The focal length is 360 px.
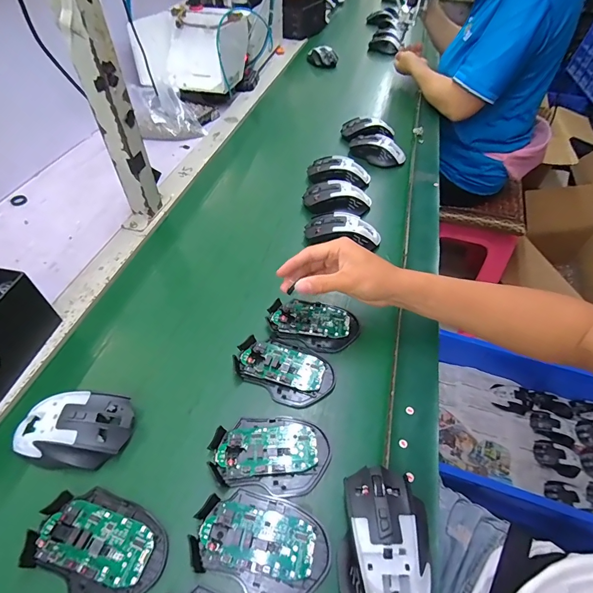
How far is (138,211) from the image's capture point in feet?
1.98

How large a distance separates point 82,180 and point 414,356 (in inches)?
25.63

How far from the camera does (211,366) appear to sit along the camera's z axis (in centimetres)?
62.5

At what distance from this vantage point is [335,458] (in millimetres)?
367

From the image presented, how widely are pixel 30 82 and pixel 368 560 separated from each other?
2.927 feet

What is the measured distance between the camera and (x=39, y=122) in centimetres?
70.3

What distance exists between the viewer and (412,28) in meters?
1.01

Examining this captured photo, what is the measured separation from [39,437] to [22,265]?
1.007 feet

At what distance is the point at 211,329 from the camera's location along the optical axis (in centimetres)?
64.2

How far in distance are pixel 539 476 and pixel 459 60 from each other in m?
1.00

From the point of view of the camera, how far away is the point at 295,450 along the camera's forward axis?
36.0 centimetres

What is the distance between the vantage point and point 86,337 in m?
0.55

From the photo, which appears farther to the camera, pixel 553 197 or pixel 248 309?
pixel 553 197

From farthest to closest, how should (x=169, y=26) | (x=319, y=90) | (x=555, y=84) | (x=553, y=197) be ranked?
1. (x=555, y=84)
2. (x=553, y=197)
3. (x=319, y=90)
4. (x=169, y=26)

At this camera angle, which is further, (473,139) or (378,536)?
(473,139)

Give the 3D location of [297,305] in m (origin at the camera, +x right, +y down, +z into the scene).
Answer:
(0.002, 0.012, 0.483)

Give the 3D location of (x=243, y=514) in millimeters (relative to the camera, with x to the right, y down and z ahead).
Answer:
(-47, 195, 322)

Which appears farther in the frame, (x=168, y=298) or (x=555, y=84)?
(x=555, y=84)

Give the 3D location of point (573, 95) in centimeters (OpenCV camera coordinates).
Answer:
(141.5, -103.0, 184.4)

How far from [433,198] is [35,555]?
0.70 m

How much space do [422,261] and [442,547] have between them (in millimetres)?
378

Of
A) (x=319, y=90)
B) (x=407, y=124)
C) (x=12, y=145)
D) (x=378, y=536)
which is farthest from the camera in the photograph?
(x=319, y=90)

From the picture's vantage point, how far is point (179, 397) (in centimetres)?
58.6
